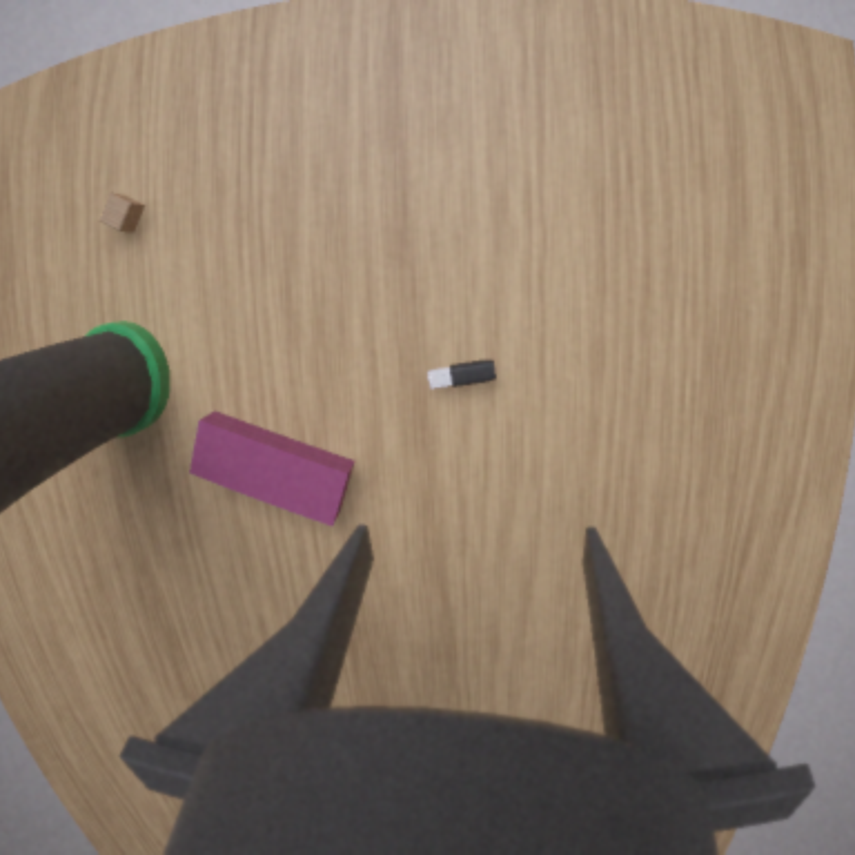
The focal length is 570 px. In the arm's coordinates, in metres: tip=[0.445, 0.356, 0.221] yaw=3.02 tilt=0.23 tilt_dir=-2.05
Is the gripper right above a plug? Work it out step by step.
Plug: pixel (464, 375)
Going straight down, the gripper lands at: (470, 379)
Error right in the image ≈ -0.003 m
Error up in the image ≈ 0.003 m
Image right, in the arm's axes = (cos(yaw), sin(yaw)) = (cos(3.02), sin(3.02)) = (-0.993, 0.121)
Image up, in the arm's axes = (-sin(yaw), cos(yaw)) = (-0.121, -0.993)
Move = error right × image right + error up × image up = -0.003 × (-0.993, 0.121) + 0.003 × (-0.121, -0.993) = (0.003, -0.003) m
Goal = tip + move = (0.445, 0.356) + (0.003, -0.003) = (0.448, 0.353) m
Length of the move = √(0.003² + (-0.003)²) = 0.004 m
Lined up (within 0.02 m)? 0.004 < 0.02, so yes
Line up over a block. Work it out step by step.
Block: pixel (270, 466)
Going straight down, the gripper lands at: (470, 379)
Error right in the image ≈ -0.142 m
Error up in the image ≈ -0.056 m
Image right, in the arm's axes = (cos(yaw), sin(yaw)) = (cos(3.02), sin(3.02)) = (-0.993, 0.121)
Image up, in the arm's axes = (-sin(yaw), cos(yaw)) = (-0.121, -0.993)
Move = error right × image right + error up × image up = -0.142 × (-0.993, 0.121) + (-0.056) × (-0.121, -0.993) = (0.148, 0.038) m
Goal = tip + move = (0.445, 0.356) + (0.148, 0.038) = (0.593, 0.394) m
Length of the move = √(0.148² + 0.038²) = 0.153 m
Lined up already (within 0.02 m)? 0.153 ≥ 0.02, so no
